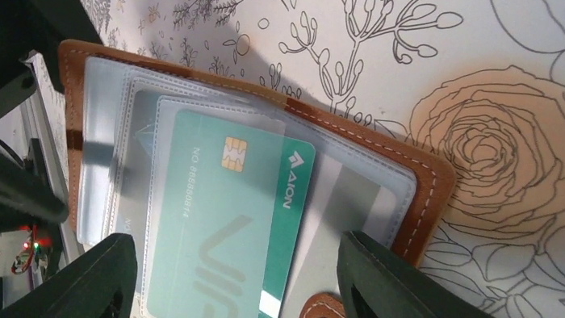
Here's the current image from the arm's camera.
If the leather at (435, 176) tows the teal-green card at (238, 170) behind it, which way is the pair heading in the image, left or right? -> Right.
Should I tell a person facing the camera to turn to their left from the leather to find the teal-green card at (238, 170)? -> No.
